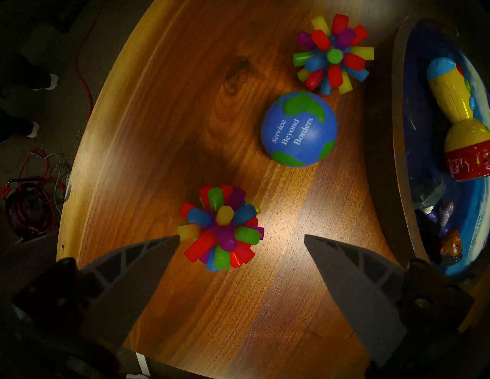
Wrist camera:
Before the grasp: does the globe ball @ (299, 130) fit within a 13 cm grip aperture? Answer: yep
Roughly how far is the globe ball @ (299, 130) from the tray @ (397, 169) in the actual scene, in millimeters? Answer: 105
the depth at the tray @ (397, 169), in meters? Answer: 0.152
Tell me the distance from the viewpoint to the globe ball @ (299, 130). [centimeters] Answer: 13.2
